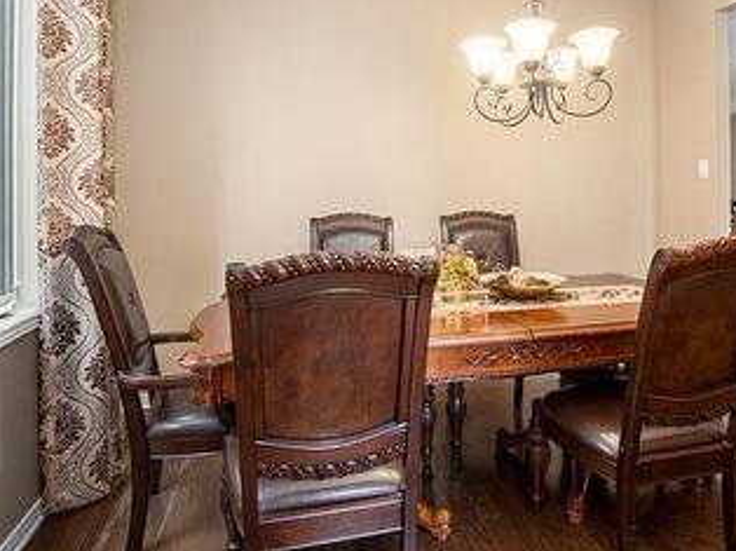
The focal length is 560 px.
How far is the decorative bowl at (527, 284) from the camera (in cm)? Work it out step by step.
Endpoints: (480, 279), (561, 290)
Actual size: about 33.6 cm
Size in the image = sqrt((561 - 480)^2 + (290 - 279)^2) = 82 px
Distance = focal length * actual size / size in the image = 560 * 33.6 / 82 = 229.5 cm
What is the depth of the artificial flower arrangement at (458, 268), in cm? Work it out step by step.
Endpoints: (455, 243), (455, 292)
Actual size: about 19.8 cm
Size in the image = 292 - 243 = 49 px
Distance = focal length * actual size / size in the image = 560 * 19.8 / 49 = 226.3 cm
